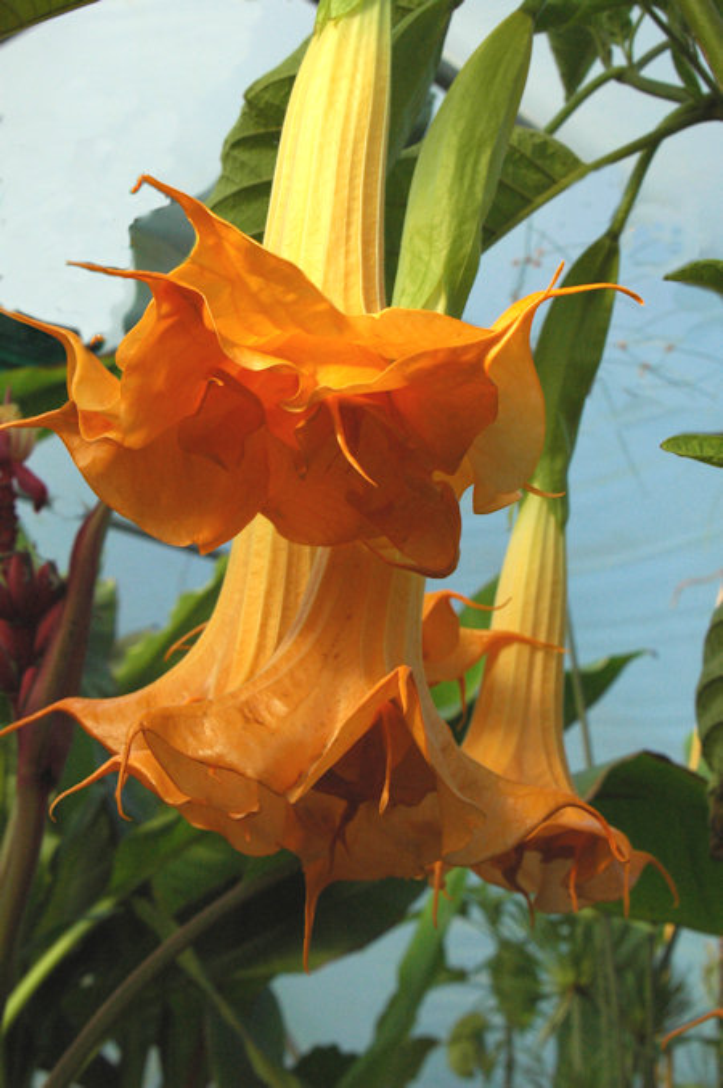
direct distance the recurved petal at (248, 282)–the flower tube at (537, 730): 10.3 in
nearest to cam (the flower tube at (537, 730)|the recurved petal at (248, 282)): the recurved petal
